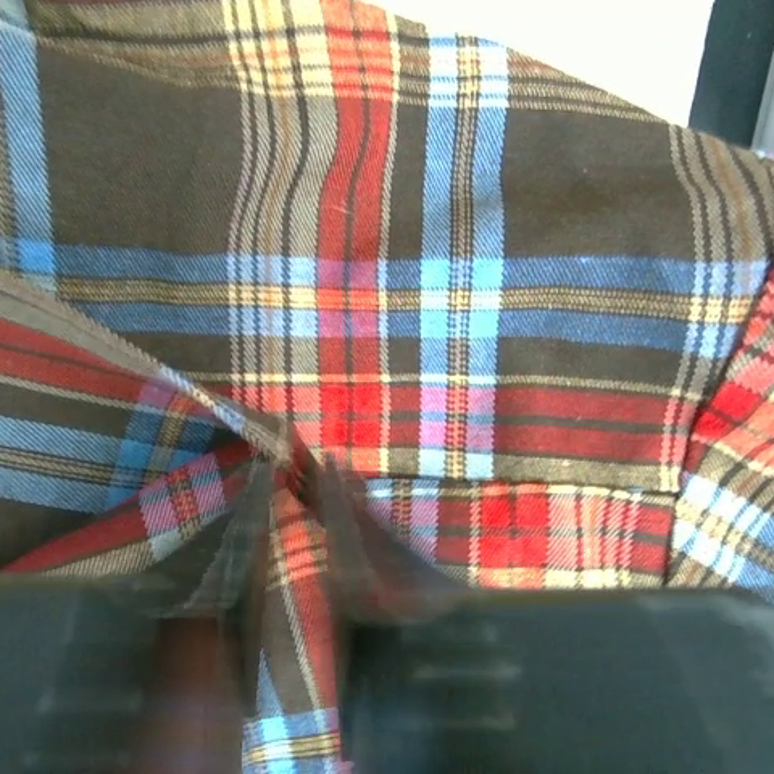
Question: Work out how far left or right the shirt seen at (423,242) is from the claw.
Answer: right 3.2 cm

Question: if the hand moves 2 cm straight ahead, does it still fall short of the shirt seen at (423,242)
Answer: yes

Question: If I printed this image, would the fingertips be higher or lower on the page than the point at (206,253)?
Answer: lower

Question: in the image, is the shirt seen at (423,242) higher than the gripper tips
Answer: yes

